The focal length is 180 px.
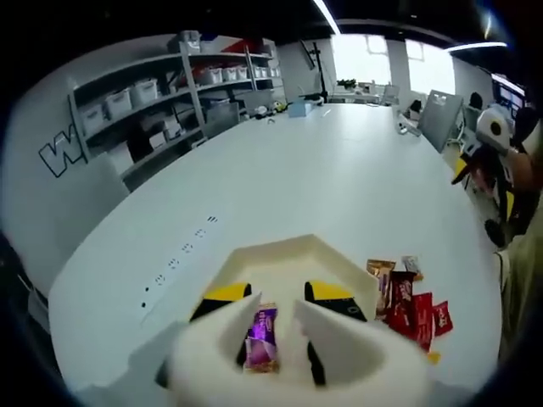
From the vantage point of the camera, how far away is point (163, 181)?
62.5 centimetres

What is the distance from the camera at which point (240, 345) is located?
6.6 centimetres

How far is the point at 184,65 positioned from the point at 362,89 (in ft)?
9.704

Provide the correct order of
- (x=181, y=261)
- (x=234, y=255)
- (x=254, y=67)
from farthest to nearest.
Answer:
(x=254, y=67), (x=181, y=261), (x=234, y=255)

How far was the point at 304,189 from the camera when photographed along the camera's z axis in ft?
1.280

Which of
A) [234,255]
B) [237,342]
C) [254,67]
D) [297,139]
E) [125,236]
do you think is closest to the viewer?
[237,342]

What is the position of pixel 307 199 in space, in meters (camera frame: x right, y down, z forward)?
(0.065, -0.009, 0.358)

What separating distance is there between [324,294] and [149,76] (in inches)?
113.52

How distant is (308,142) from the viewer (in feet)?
2.059

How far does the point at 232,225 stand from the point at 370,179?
0.324 meters

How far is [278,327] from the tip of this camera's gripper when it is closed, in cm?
10.3

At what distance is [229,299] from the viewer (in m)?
0.085

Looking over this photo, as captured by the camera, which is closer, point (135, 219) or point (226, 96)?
point (135, 219)

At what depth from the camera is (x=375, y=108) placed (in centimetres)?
115.4

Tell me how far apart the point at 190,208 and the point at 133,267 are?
20.9 centimetres

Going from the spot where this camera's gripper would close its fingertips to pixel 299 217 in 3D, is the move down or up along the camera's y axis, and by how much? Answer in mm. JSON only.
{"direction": "up", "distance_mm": 26}

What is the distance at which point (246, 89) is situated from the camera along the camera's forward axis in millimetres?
3149

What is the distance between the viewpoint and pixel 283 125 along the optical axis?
2.992 ft

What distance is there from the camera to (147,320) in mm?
181

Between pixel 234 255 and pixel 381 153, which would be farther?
pixel 381 153

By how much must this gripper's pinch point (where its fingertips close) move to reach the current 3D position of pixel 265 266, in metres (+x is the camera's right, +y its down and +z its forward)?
(-0.010, 0.038, 0.119)

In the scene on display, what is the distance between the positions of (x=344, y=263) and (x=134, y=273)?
385 millimetres

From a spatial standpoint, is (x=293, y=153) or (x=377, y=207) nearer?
(x=377, y=207)

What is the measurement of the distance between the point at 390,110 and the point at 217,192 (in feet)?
4.846

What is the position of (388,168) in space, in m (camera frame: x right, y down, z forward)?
(0.302, -0.095, 0.403)

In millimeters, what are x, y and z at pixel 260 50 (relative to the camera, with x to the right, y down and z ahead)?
(-343, -3488, 2937)

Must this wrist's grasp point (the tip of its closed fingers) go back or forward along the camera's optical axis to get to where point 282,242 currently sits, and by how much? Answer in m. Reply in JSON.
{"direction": "forward", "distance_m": 0.118}
